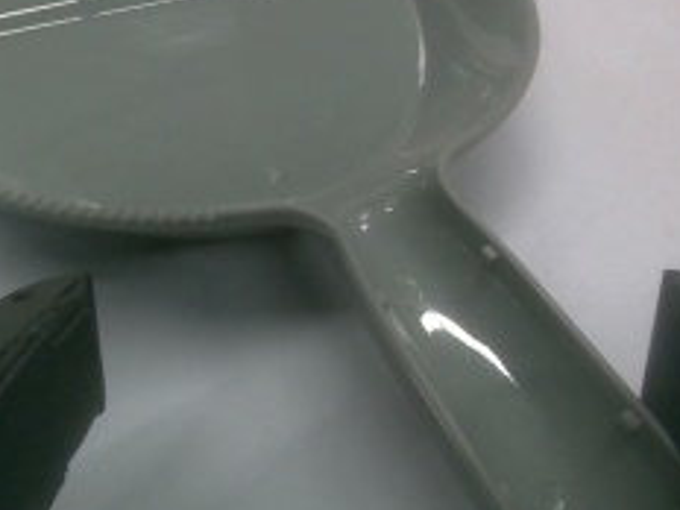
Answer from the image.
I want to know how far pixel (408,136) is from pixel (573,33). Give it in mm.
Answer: 83 mm.
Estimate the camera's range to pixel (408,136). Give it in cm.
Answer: 17.6 cm.
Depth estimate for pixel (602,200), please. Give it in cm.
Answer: 17.4 cm.
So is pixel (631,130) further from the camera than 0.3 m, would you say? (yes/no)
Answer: No.
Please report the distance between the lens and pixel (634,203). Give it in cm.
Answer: 17.5 cm.
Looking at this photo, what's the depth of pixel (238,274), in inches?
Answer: 5.6 in.
